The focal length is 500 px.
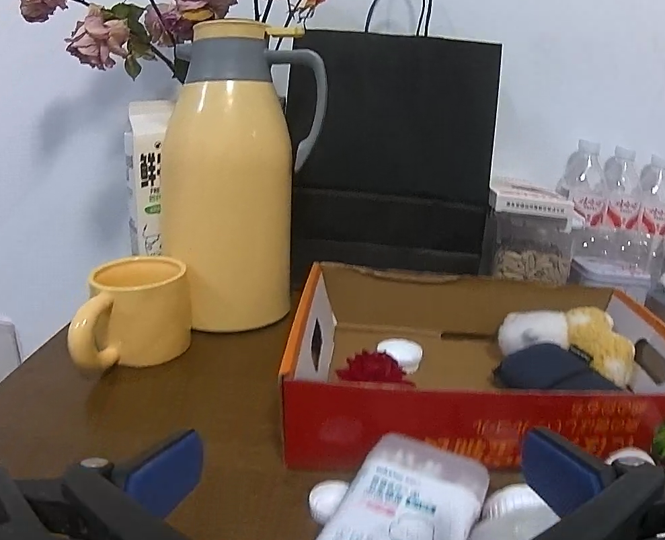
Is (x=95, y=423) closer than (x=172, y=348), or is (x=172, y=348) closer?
(x=95, y=423)

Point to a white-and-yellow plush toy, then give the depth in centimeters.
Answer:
(569, 331), 42.5 centimeters

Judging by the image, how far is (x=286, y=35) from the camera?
0.460 metres

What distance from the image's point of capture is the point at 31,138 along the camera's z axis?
72.0 centimetres

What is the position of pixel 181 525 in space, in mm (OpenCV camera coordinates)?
(-89, 143, 251)

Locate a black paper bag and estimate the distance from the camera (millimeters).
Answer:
[395,149], 581 millimeters

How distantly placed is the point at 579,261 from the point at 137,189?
1.844 ft

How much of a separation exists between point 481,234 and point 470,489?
0.418 meters

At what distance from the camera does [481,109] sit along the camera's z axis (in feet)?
1.792

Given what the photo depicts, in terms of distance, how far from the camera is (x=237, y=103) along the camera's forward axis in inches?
17.72

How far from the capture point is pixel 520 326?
437 mm

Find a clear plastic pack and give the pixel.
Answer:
(401, 509)

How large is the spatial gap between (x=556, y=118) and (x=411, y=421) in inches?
21.58

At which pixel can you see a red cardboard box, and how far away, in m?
(502, 425), 0.282 m

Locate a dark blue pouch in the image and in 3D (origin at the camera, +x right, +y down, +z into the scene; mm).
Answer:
(549, 372), at (172, 80, 366)

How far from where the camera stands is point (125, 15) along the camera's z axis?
510mm

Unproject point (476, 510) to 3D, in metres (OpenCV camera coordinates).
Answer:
(0.067, 0.112, 0.210)

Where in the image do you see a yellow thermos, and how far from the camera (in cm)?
(226,210), 46.3 cm

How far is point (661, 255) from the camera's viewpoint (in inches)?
25.48

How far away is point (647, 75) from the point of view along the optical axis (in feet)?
1.988

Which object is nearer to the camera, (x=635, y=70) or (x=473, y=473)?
(x=473, y=473)

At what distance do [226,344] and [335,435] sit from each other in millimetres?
209

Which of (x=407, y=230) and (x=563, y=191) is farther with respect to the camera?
(x=563, y=191)
